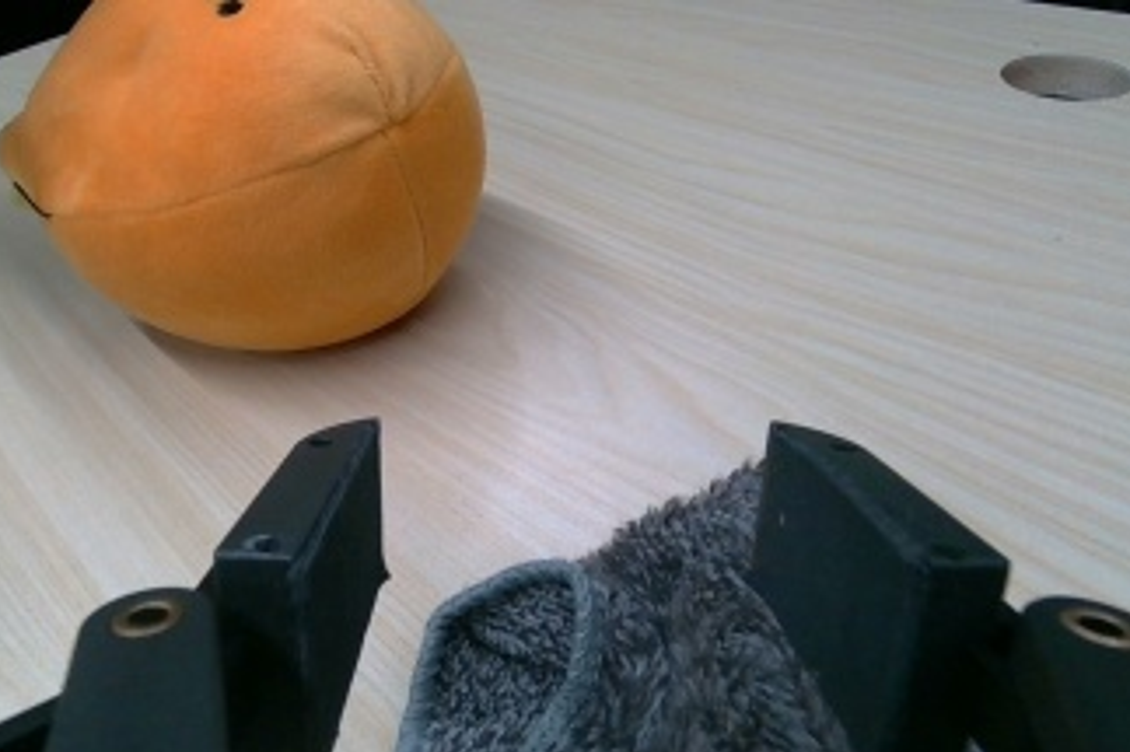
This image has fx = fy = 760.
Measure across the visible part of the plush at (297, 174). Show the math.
True span ~ 13.4 cm
Endpoints: (8, 174), (481, 174)
Span in the image = 481 - 8 = 473 px
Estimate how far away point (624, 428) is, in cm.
20.9
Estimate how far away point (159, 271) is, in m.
0.202
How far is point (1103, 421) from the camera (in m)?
0.192
